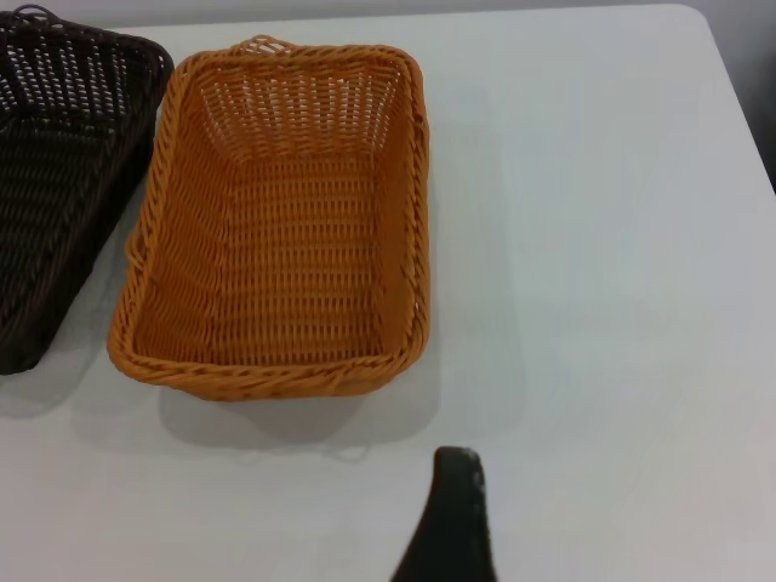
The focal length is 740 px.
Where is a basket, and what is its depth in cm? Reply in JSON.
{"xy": [279, 241], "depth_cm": 58.9}
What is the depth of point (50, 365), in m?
0.54
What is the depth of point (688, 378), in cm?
51.3
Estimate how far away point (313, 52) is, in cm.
58.8
